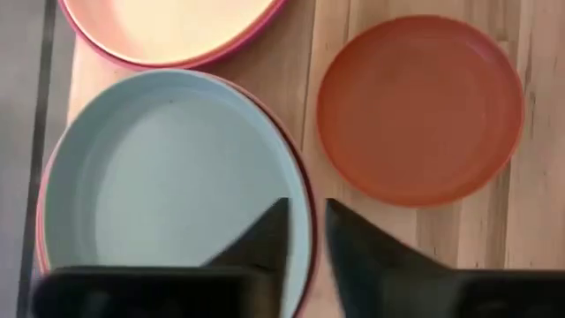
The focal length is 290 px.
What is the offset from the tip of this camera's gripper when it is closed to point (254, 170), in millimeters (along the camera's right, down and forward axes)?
(-29, -13, 71)

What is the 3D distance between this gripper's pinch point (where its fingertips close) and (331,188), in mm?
229

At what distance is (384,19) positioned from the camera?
32.7 centimetres

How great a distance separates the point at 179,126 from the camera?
0.626ft

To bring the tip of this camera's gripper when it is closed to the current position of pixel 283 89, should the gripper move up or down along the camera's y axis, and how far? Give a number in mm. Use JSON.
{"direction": "up", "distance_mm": 68}

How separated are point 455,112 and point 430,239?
0.455 feet

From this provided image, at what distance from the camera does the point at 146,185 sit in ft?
0.656

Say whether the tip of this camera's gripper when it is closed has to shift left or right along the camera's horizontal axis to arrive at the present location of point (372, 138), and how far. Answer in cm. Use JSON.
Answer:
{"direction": "right", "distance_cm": 8.7}

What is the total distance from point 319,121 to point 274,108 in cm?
12.3

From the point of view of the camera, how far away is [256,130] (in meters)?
0.174

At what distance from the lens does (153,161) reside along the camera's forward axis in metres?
0.198

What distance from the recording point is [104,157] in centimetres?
20.4

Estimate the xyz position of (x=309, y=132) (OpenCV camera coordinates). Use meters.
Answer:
(0.030, -0.034, 0.340)

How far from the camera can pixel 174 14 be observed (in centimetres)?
20.0

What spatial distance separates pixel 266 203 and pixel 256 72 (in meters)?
0.090

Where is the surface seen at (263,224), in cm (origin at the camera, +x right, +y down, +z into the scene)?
(-0.6, 1.7, 7.9)

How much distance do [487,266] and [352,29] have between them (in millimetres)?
299

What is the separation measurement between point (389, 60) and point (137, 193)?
10.99 inches

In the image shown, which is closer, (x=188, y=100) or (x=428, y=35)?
(x=188, y=100)

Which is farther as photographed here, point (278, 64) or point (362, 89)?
point (362, 89)

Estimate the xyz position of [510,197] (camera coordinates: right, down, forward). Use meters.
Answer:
(0.236, 0.038, 0.295)

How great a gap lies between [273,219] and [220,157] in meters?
0.112

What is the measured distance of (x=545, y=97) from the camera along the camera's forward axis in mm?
292

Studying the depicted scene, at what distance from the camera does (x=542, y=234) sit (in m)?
0.288
